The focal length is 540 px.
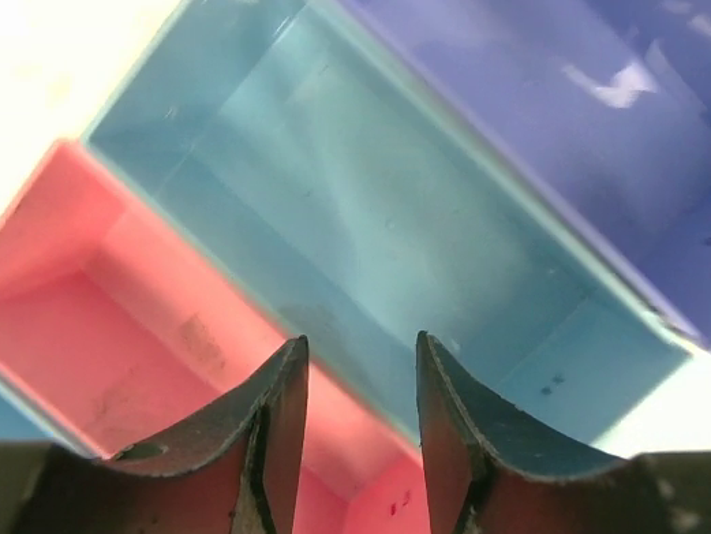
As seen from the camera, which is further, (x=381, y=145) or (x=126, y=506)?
(x=381, y=145)

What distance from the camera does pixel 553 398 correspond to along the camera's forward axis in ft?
0.69

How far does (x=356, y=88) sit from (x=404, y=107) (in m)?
0.02

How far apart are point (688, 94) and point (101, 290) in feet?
0.85

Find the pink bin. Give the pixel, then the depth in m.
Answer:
(86, 347), 0.219 m

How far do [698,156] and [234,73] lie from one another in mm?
181

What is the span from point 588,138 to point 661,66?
3.6 cm

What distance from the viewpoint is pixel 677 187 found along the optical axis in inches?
8.02

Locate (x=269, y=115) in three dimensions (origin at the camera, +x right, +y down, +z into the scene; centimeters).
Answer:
(-3.5, -6.1, 22.0)

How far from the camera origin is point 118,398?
21.2cm

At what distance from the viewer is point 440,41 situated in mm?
206

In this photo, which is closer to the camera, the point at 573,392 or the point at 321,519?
the point at 573,392

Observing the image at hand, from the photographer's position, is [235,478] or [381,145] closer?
[235,478]

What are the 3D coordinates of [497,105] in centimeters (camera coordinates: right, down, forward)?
(5.5, -6.2, 20.7)

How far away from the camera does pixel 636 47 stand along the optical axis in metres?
0.20

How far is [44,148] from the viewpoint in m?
0.23

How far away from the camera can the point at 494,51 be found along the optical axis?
204 mm

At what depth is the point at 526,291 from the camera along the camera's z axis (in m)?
0.23
